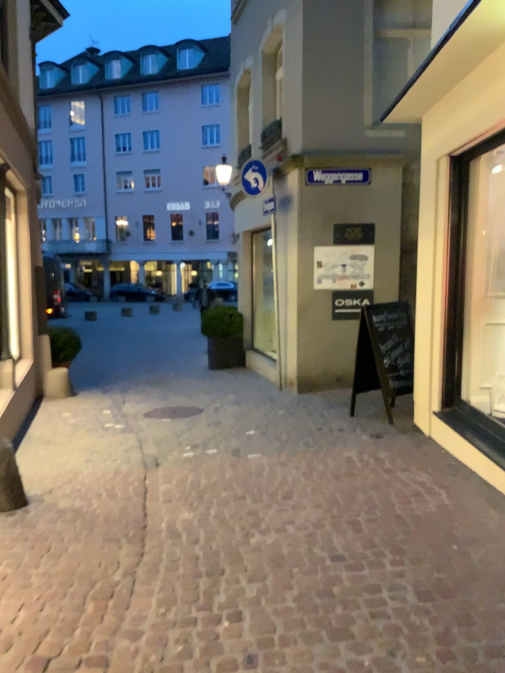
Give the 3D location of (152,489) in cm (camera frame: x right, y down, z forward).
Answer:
(-72, 116, 409)

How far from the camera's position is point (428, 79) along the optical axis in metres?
4.29

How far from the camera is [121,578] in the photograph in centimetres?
278

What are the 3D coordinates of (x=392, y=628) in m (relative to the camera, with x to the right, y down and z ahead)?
(0.57, 1.21, 2.28)

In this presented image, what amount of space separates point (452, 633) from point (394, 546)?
0.78 m

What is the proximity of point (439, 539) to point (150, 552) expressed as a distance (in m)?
1.58

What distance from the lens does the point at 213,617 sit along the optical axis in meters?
2.41

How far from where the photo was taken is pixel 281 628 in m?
2.31

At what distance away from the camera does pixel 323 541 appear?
3119 mm

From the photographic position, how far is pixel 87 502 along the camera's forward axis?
3.82 metres

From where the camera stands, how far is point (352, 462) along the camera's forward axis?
458cm

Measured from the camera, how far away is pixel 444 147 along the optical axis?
4543 millimetres

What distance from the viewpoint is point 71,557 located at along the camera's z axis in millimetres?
2992

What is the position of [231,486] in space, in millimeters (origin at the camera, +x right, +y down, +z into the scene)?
(-146, 1149, 4121)

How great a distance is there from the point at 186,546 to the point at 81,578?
60 centimetres
